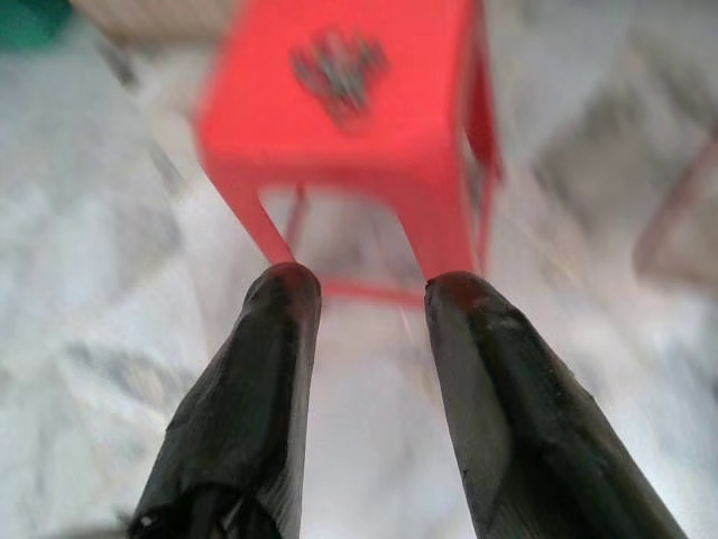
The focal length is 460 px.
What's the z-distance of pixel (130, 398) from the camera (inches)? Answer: Roughly 33.2 in from the viewpoint.
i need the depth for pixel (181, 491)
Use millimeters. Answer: The depth is 88 mm.
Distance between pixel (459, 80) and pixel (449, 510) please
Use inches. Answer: My estimate is 22.9 in.
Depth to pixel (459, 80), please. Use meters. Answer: Looks like 0.388 m.
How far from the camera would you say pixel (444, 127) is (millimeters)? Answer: Roughly 369 mm from the viewpoint.
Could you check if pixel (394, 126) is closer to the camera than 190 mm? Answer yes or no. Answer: No.
